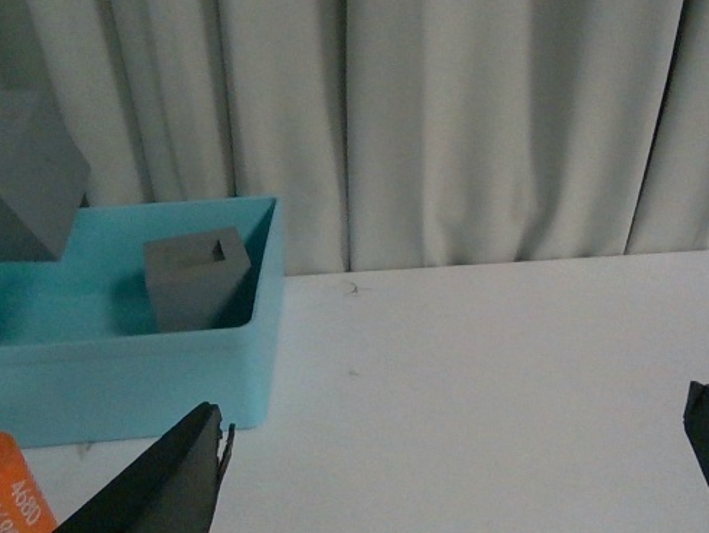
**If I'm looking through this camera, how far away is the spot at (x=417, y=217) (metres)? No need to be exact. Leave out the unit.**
0.62

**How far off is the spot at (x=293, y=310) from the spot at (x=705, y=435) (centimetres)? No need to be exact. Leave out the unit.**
52

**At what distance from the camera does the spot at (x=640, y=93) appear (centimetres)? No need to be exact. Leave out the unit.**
53

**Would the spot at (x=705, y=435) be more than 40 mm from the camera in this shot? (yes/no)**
Yes

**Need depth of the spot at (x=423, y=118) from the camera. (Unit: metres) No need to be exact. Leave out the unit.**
0.54

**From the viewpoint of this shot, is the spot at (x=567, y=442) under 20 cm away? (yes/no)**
No

